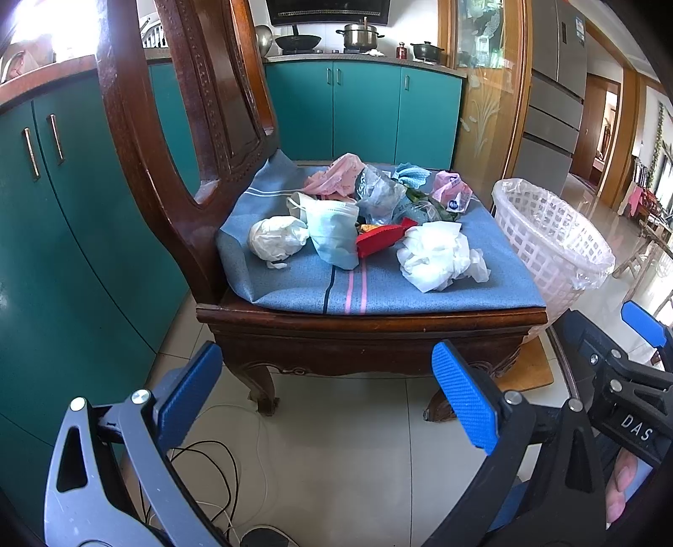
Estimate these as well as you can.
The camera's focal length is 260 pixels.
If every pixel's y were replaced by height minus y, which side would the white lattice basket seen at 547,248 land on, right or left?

right

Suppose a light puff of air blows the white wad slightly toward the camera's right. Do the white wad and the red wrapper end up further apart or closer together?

closer together

